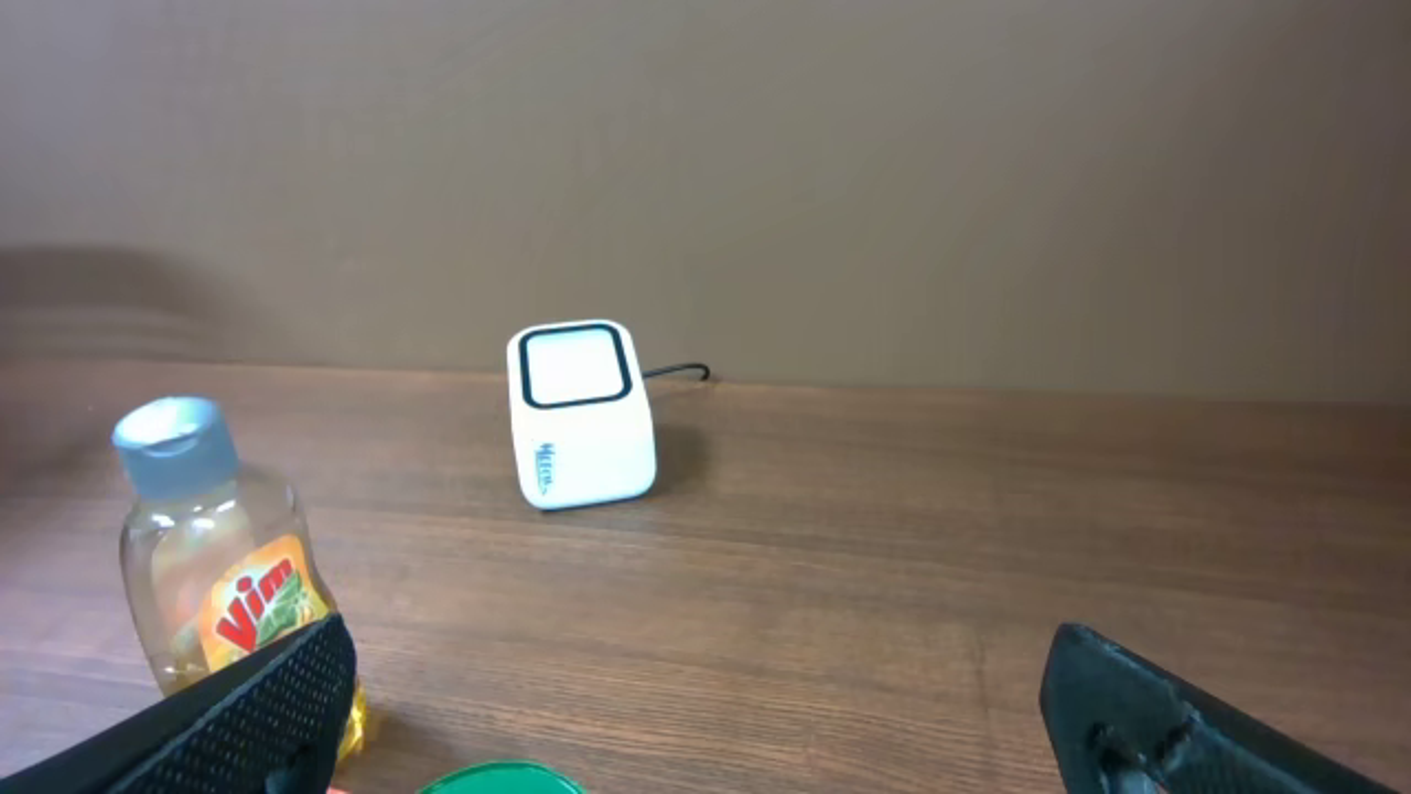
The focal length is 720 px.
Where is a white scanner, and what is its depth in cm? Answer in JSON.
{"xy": [580, 411], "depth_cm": 46.8}
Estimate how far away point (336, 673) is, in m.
0.090
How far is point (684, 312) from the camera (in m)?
0.636
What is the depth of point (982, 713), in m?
0.318
